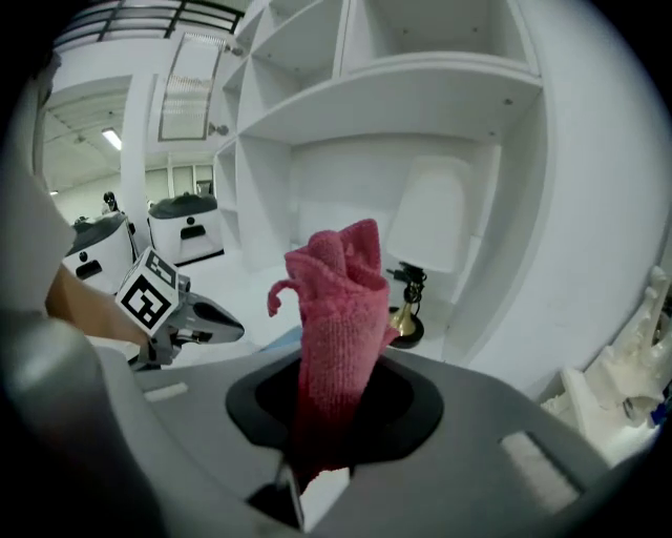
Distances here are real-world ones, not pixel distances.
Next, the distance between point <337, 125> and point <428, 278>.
0.492 metres.
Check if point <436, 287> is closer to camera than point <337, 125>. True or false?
False.
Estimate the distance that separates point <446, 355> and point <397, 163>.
0.493 metres.
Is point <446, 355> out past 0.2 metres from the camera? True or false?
True.
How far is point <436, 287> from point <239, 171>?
0.708 metres.
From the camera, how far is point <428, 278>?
0.426 metres.
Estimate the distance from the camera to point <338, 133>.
0.399 metres.
